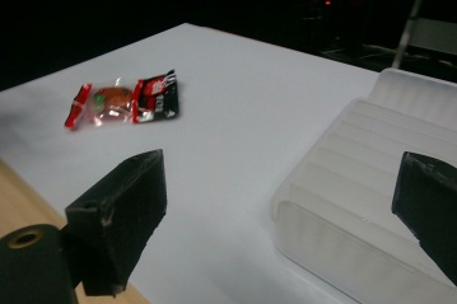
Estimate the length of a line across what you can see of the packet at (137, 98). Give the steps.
Physical size ~ 15.5 cm
Endpoints: (70, 109), (177, 93)
Apparent size = sqrt((177 - 70)**2 + (109 - 93)**2) = 108 px
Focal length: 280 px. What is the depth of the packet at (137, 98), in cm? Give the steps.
Distance from the camera = focal length * physical size / apparent size = 280 * 15.5 / 108 = 40.2 cm
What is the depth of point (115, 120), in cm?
40.9
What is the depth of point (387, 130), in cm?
28.2
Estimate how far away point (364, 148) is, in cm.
26.4
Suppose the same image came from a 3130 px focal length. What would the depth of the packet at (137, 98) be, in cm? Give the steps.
Distance from the camera = focal length * physical size / apparent size = 3130 * 15.5 / 108 = 449.2 cm
